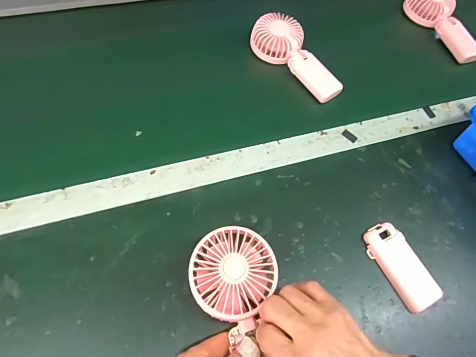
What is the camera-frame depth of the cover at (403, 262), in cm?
39.1
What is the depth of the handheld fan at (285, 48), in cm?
55.9
